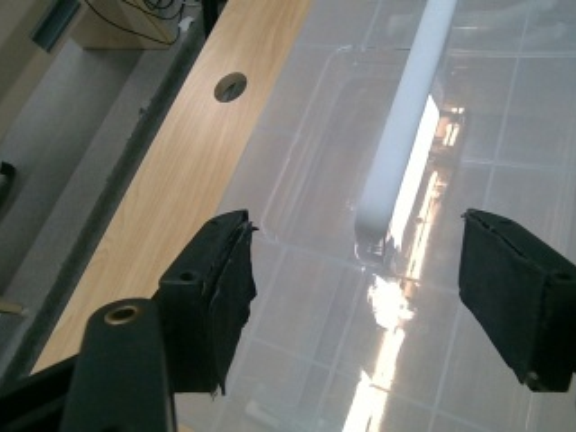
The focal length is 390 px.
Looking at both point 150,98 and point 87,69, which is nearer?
point 150,98

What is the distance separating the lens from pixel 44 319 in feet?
4.413

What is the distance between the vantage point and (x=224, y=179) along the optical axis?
1.538ft

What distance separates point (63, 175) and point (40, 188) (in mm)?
116

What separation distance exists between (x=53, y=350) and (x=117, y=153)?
1211 mm

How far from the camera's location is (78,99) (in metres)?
1.793

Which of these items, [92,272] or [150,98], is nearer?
[92,272]

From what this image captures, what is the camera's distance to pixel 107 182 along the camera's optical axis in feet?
4.919

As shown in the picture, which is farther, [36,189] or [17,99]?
[36,189]

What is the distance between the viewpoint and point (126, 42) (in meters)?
1.762

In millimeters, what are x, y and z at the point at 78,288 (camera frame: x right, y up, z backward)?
(-250, -87, -486)

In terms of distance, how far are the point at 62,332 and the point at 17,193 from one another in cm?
149.9

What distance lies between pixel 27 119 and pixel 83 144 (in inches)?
18.38

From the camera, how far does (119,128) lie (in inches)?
63.04

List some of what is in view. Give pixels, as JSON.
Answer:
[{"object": "clear plastic box", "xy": [476, 135]}]

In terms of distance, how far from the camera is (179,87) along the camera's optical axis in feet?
5.133

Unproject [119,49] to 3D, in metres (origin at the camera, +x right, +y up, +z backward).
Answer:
(-0.763, 0.759, -1.831)

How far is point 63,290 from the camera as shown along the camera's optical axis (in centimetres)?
136.3
